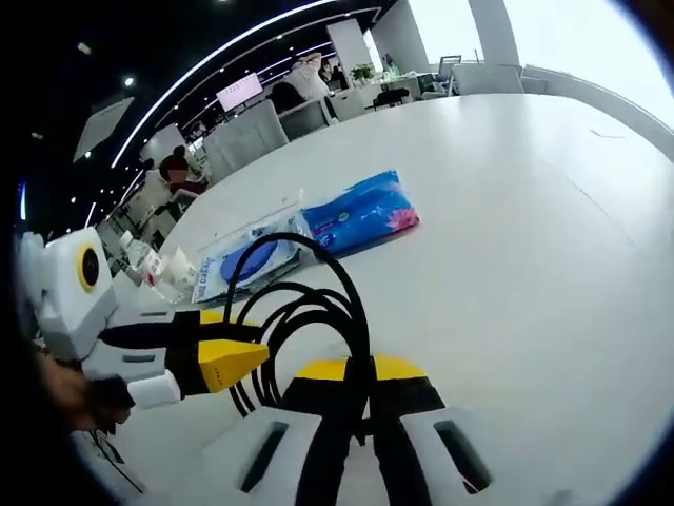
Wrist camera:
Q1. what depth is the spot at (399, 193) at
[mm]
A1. Around 270 mm

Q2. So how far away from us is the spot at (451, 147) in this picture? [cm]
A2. Around 39.5 cm

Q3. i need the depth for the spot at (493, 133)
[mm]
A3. Around 405 mm

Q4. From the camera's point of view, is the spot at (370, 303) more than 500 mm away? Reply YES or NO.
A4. NO

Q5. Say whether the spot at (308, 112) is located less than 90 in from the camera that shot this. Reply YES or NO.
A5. YES

